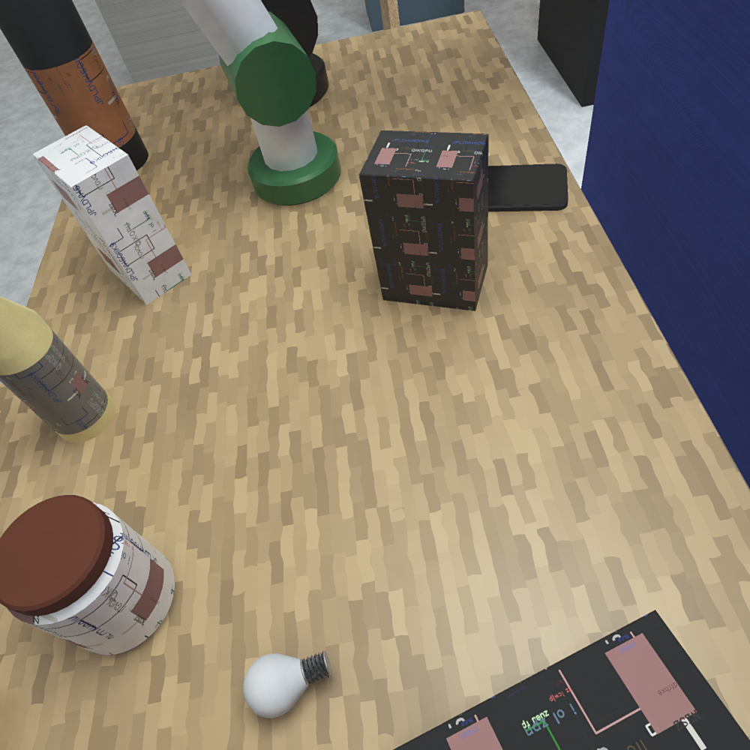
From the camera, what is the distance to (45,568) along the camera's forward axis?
36.7 centimetres

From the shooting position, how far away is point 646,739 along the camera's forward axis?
307 millimetres

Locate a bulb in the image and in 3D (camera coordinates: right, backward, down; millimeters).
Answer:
[281,681], at (-59, -378, 194)

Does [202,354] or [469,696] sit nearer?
[469,696]

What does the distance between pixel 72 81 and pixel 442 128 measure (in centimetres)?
46.1

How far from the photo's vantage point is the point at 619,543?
43.2cm

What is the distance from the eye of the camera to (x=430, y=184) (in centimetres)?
48.2

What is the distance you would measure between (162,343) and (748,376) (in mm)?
749

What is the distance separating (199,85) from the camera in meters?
0.960

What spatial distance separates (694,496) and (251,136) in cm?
71.7

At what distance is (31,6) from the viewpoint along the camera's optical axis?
656 millimetres

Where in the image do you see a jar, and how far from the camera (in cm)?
(84, 575), 36.2 cm

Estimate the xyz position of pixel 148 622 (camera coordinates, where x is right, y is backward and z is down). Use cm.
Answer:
(-16.2, -42.6, 17.6)

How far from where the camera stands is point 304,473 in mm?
505

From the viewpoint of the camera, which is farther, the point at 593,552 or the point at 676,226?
the point at 676,226

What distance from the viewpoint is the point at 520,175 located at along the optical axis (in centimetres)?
69.0

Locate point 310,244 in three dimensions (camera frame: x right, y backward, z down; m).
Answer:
(-0.074, -0.684, -0.150)

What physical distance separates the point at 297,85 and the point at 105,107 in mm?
295
